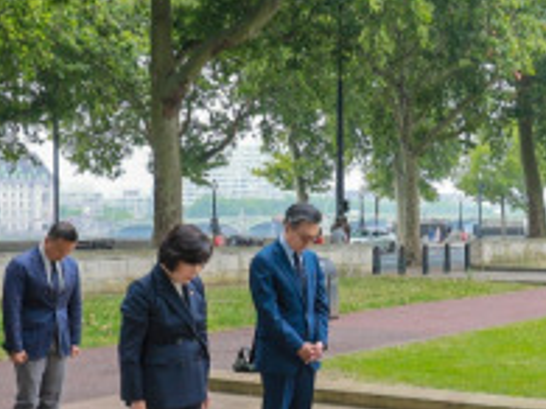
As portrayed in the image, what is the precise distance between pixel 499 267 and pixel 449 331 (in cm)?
1806

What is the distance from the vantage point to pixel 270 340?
5.72 metres

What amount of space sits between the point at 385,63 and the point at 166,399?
74.4 ft

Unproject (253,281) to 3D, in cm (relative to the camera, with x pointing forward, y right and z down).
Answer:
(584, -10, 48)

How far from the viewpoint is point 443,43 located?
2611 cm

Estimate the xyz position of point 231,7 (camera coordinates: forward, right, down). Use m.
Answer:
(21.62, -0.88, -4.51)

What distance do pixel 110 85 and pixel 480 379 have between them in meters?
24.8

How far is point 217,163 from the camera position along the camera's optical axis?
40042 millimetres

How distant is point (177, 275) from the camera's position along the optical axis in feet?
16.6

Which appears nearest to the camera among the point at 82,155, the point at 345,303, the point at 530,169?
the point at 345,303

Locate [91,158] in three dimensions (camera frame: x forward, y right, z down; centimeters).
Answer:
(4132, -761, -197)

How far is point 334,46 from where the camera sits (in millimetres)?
24086

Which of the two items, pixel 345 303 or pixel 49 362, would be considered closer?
pixel 49 362

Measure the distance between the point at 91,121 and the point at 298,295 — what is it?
35.0 m

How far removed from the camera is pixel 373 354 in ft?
38.9

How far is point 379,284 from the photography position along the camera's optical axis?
2350cm

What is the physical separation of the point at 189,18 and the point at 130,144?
20121 millimetres

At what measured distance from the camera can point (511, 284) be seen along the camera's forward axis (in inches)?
955

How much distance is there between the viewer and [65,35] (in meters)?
28.1

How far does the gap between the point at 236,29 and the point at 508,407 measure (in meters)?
14.1

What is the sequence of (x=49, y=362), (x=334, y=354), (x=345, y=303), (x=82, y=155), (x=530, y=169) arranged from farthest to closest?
(x=82, y=155), (x=530, y=169), (x=345, y=303), (x=334, y=354), (x=49, y=362)

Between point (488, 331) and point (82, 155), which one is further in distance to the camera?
point (82, 155)

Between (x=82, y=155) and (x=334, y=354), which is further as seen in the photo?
(x=82, y=155)
